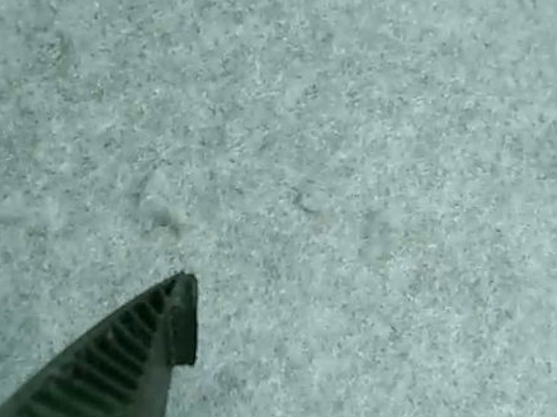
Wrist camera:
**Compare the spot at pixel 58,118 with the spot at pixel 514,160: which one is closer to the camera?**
The spot at pixel 58,118.

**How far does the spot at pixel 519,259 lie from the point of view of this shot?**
228 mm.

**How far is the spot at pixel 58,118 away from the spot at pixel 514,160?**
179 mm.

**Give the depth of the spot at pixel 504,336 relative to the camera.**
219 mm.

